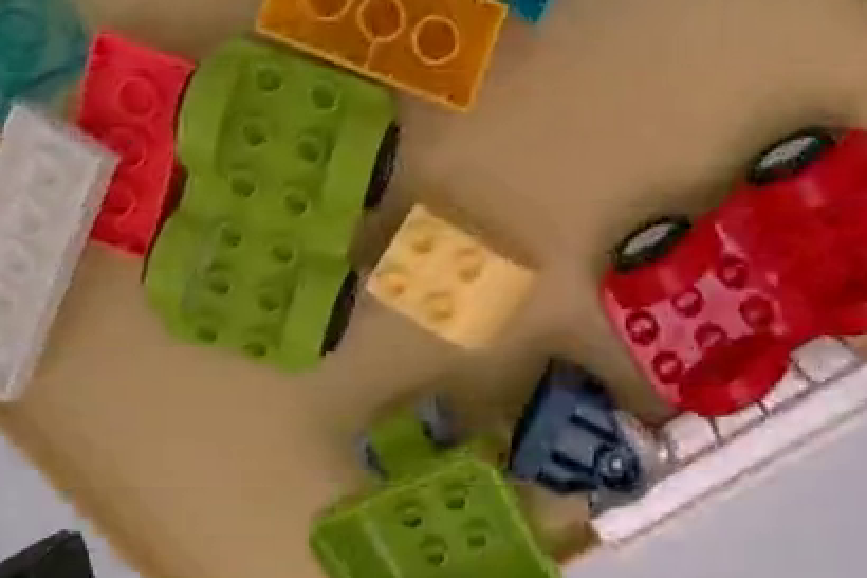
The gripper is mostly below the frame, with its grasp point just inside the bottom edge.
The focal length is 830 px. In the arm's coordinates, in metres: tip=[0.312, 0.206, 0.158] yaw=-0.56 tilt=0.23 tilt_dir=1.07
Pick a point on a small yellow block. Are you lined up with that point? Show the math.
Small yellow block: at (438, 276)
Going straight down, the gripper lands at: (506, 269)
Gap right in the picture ≈ -0.021 m
Gap up in the picture ≈ -0.001 m
Picture right, in the arm's axes = (cos(yaw), sin(yaw)) = (cos(-0.56), sin(-0.56)) = (0.847, -0.531)
Picture up, in the arm's axes = (-sin(yaw), cos(yaw)) = (0.531, 0.847)
Move = gap right * picture right + gap up * picture up = -0.021 * (0.847, -0.531) + (-0.001) * (0.531, 0.847) = (-0.018, 0.010) m
Goal = tip + move = (0.312, 0.206) + (-0.018, 0.010) = (0.294, 0.216) m
Distance to move = sqrt((-0.018)^2 + 0.010^2) = 0.021 m
Lined up (within 0.02 m)? 0.021 >= 0.02, so no
